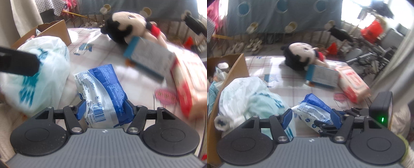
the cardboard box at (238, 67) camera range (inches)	10.2
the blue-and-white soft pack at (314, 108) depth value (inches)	10.1
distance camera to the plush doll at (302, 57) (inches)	14.3
